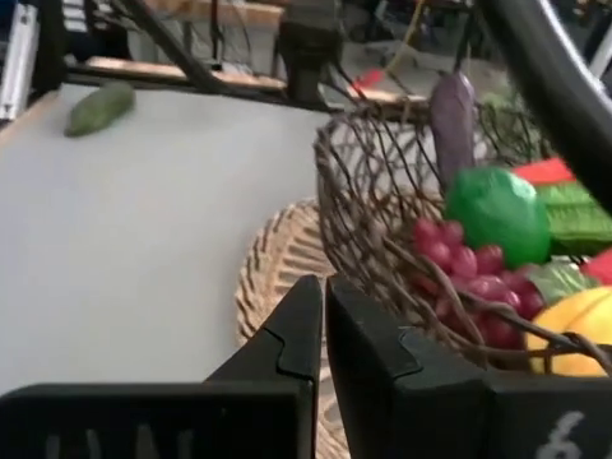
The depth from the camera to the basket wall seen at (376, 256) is 0.197m.
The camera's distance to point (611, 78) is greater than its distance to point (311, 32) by 2.546m.
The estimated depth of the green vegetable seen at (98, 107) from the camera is 0.480m.
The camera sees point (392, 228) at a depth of 0.375m.
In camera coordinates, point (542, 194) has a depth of 0.330m.
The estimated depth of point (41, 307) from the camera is 0.262m.
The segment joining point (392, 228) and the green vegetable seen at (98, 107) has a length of 0.370m.
